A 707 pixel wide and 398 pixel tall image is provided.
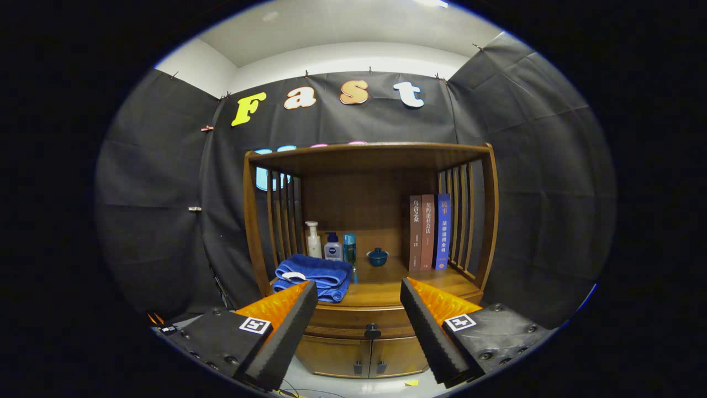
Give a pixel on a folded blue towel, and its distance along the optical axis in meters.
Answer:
(315,276), 0.389 meters

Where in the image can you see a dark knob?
(372,331)

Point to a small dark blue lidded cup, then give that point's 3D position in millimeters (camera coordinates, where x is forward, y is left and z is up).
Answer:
[378, 257], at (559, -66, -188)

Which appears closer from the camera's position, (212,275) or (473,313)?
(473,313)

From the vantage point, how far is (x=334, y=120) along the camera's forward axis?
3.531 ft

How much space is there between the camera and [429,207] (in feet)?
1.64

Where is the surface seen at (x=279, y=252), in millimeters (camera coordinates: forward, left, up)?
(487, 233, -157)

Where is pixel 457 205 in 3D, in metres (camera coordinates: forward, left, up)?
(0.505, -0.312, 0.004)

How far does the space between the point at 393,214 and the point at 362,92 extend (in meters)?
1.13

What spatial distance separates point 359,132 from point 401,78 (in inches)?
32.01

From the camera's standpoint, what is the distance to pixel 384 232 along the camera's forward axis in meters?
0.67

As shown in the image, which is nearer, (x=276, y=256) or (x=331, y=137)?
(x=276, y=256)

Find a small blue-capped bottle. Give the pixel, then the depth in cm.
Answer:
(333, 247), 57.4 cm

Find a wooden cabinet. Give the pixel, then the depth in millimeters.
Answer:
[371,221], 676 millimeters

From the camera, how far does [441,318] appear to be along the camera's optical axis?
0.239ft

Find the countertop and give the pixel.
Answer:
[397,287]

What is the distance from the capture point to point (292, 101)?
43.04 inches

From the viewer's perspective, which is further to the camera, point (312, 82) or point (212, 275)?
point (312, 82)

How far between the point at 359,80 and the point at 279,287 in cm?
160.5

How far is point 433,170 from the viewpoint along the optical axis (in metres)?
0.62

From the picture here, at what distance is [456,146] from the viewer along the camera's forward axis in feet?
1.05

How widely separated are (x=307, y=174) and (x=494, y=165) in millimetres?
580

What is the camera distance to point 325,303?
0.35 metres
